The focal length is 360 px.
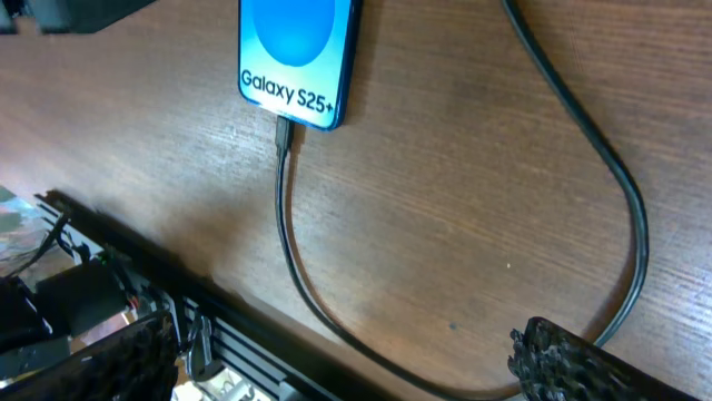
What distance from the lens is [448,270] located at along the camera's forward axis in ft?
0.633

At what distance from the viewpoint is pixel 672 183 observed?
0.429 feet

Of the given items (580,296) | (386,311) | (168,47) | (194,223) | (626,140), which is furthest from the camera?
(194,223)

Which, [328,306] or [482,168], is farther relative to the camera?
[328,306]

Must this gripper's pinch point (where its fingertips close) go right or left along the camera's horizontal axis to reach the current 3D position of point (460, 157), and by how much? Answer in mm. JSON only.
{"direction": "right", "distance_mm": 50}

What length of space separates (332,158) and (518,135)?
0.330ft

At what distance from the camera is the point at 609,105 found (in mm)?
133

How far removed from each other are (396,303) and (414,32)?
0.150 meters

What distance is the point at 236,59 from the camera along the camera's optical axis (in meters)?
0.224

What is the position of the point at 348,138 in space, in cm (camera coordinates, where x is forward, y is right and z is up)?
(19.9, -0.2, 3.4)

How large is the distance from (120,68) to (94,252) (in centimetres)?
20.4

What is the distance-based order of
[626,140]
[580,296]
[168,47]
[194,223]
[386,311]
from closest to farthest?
[626,140] → [580,296] → [386,311] → [168,47] → [194,223]

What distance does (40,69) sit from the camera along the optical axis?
1.223ft

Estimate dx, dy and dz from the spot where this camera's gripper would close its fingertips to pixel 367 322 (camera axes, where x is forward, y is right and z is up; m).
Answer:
(0.145, 0.010, -0.046)

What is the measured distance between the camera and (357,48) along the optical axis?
0.178m

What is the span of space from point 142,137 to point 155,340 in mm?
278

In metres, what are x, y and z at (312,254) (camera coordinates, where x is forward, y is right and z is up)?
(0.246, -0.028, -0.037)

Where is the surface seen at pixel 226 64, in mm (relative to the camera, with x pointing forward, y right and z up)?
(230, -81, 87)

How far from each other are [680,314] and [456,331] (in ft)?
0.323

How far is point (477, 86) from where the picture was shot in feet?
0.509

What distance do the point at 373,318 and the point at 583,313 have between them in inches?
4.71

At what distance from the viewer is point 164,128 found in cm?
29.0

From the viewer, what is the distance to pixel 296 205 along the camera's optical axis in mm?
238

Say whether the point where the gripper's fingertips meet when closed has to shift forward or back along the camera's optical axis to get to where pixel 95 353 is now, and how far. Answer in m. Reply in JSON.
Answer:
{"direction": "back", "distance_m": 0.027}

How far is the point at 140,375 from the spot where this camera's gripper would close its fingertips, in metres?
0.050

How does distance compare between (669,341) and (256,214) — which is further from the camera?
(256,214)

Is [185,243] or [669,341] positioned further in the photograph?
[185,243]
